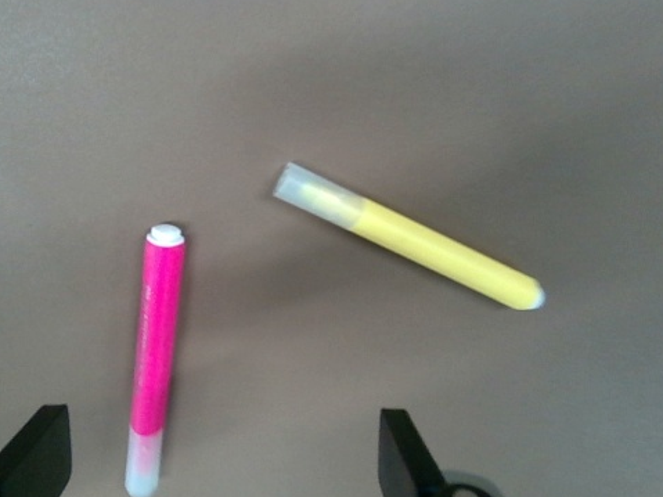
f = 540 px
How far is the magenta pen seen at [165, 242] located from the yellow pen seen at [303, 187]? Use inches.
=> 2.4
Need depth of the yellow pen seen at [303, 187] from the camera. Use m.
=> 0.224
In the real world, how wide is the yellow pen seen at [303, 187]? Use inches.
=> 0.6
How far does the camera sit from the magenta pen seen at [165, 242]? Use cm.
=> 22.0
